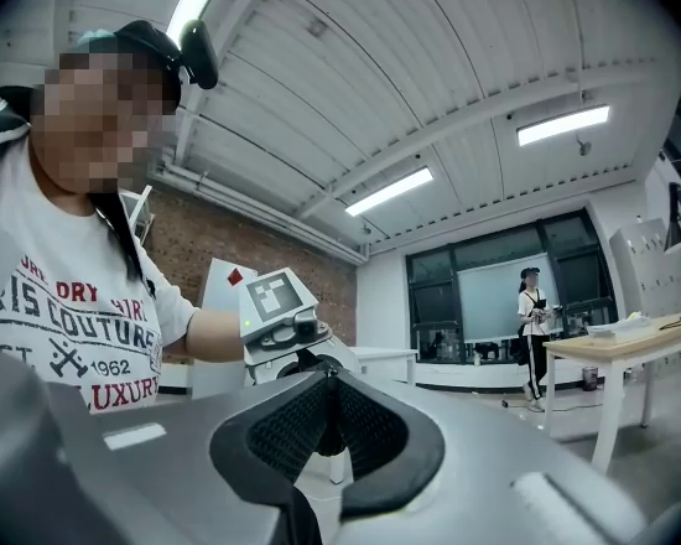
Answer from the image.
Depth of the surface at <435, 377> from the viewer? Estimated at 2.9 meters.
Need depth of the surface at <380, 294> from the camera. I'd say 3.9 meters.
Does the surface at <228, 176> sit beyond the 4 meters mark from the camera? No.
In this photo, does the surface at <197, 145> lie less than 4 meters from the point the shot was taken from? Yes.
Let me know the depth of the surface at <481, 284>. The depth is 2.8 meters.
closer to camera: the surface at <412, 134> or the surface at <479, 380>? The surface at <412, 134> is the nearer one.
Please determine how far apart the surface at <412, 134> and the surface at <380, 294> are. roughly 2.9 meters
